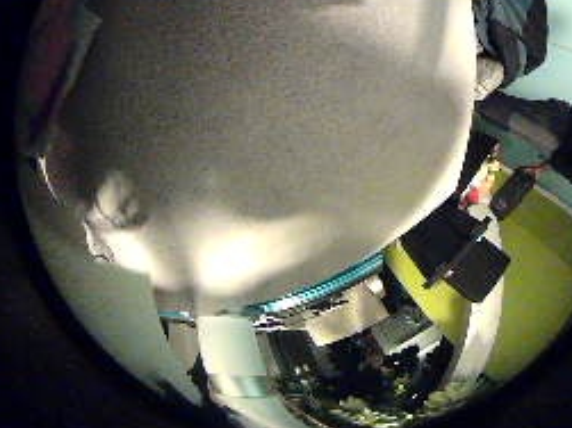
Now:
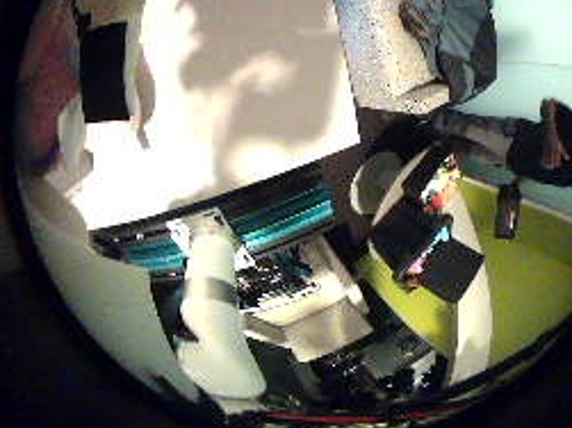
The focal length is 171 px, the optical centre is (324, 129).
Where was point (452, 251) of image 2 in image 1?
[481, 252]
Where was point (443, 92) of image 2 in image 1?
[498, 71]
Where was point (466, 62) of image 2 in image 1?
[519, 38]
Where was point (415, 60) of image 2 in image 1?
[467, 26]
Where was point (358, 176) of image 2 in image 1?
hidden
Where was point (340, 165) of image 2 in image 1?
hidden
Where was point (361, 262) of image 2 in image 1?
hidden
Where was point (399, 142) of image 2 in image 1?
hidden
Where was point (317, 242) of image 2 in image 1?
hidden
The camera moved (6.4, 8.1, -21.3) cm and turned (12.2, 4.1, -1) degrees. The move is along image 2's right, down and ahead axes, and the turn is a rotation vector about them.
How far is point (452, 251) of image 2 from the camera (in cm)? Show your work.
In image 1: (481, 252)
Lens distortion: too large to triangulate
Depth by eye ≈ 61.4 cm
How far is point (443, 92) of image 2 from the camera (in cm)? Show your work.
In image 1: (498, 71)
Lens distortion: too large to triangulate
Depth by eye ≈ 76.9 cm
